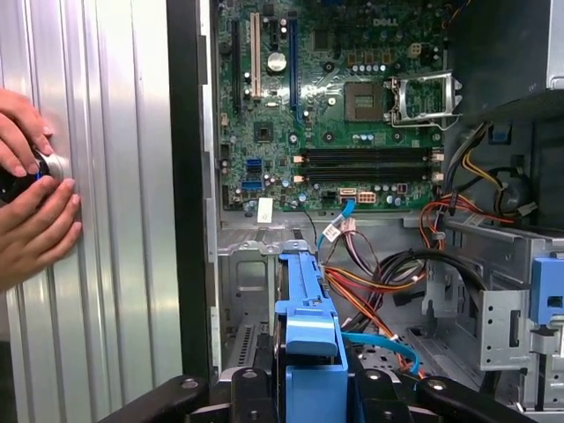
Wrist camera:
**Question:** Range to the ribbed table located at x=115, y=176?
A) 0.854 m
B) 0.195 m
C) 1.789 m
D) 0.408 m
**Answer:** D)

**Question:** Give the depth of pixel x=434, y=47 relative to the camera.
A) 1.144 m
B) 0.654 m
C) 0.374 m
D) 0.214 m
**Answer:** C)

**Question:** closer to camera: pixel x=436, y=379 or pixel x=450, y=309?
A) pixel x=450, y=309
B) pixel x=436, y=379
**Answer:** B)

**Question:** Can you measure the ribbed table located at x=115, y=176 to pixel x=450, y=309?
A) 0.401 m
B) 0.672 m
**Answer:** A)

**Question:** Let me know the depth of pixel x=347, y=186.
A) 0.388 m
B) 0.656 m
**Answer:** A)

